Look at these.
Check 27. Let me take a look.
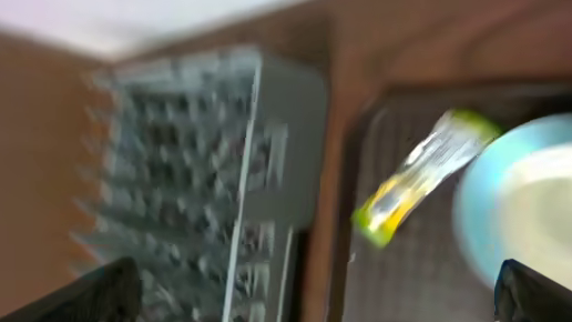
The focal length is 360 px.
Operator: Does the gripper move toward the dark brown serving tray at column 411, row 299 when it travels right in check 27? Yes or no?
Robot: yes
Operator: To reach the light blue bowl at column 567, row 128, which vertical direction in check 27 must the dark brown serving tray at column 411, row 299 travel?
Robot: up
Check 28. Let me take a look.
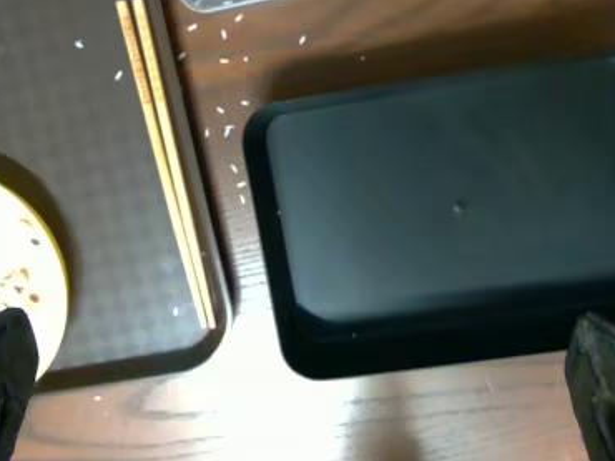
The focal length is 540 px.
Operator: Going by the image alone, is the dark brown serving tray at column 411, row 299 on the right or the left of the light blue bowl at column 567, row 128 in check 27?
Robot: left
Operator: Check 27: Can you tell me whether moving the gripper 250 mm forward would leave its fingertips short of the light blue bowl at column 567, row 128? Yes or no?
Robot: no
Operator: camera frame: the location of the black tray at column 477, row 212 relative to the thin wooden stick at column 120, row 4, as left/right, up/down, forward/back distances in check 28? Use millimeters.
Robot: 245 mm to the right; 142 mm down; 1 mm forward
